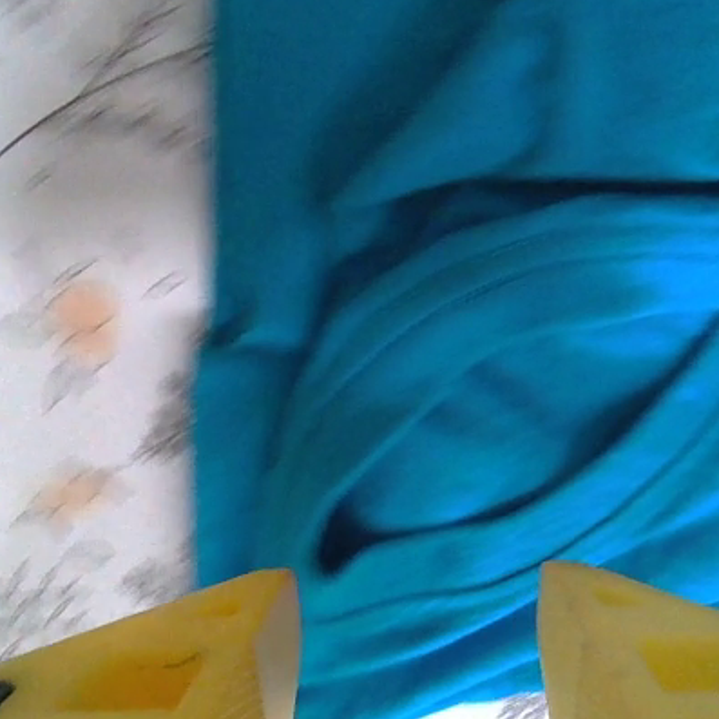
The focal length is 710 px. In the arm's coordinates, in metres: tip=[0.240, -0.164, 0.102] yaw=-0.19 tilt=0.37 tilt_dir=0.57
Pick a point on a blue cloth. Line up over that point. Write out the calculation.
Blue cloth: pixel (600, 198)
Going straight down, the gripper lands at: (342, 455)
Error right in the image ≈ 0.054 m
Error up in the image ≈ 0.052 m
Image right, in the arm's axes = (cos(yaw), sin(yaw)) = (cos(-0.19), sin(-0.19)) = (0.982, -0.189)
Image up, in the arm's axes = (-sin(yaw), cos(yaw)) = (0.189, 0.982)
Move = error right · image right + error up · image up = 0.054 · (0.982, -0.189) + 0.052 · (0.189, 0.982) = (0.063, 0.041) m
Target = tip + move = (0.240, -0.164) + (0.063, 0.041) = (0.303, -0.123) m
Distance to move = √(0.063² + 0.041²) = 0.075 m
Lined up to begin with (within 0.02 m)? 0.075 ≥ 0.02, so no
